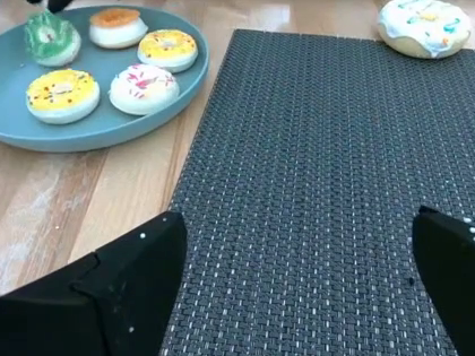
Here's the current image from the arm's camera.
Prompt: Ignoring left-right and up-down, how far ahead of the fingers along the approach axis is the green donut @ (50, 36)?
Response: The green donut @ (50, 36) is 225 mm ahead.

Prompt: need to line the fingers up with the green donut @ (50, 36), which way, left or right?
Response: For the green donut @ (50, 36), it's left.

